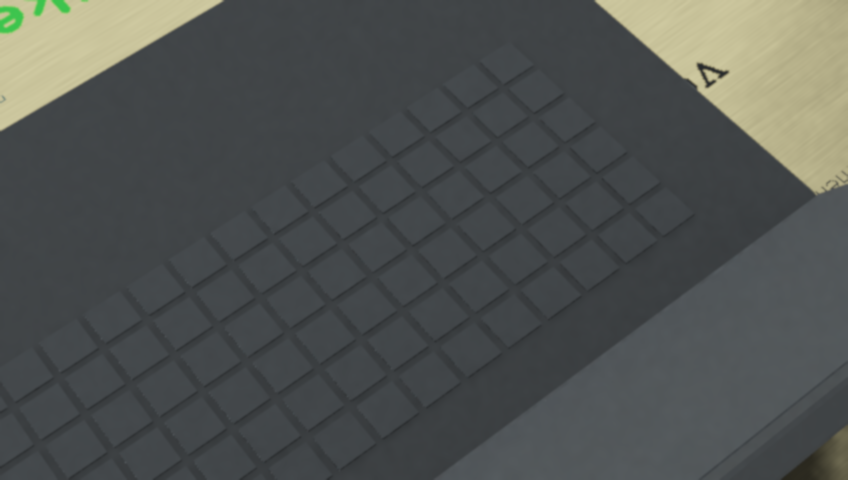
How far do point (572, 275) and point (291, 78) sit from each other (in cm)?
14.8

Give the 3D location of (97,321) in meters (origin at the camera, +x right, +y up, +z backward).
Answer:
(-0.122, -0.030, -0.541)

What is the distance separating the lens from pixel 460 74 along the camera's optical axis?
597 millimetres

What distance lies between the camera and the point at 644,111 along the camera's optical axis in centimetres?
58.4

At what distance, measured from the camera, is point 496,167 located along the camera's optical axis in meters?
0.57

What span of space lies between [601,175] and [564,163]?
1.5 cm

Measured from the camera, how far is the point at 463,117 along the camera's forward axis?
0.59 m

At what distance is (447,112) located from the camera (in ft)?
1.93

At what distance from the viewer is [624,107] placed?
58.5 centimetres

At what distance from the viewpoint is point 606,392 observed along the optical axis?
454mm

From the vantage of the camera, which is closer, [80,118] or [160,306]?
[160,306]

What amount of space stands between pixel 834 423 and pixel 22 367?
0.33 m

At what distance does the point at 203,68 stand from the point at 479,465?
22.6cm

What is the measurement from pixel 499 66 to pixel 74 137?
175 mm

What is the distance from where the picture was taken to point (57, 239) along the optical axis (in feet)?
1.85

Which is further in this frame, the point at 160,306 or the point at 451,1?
the point at 451,1

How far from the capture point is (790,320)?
0.39 metres

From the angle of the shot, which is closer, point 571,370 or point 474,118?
point 571,370

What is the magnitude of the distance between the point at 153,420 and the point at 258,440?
0.129 feet

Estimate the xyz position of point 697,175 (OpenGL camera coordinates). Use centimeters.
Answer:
(10.6, 2.5, -56.6)

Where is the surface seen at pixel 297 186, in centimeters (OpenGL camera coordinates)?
(-5.0, 2.1, -57.0)
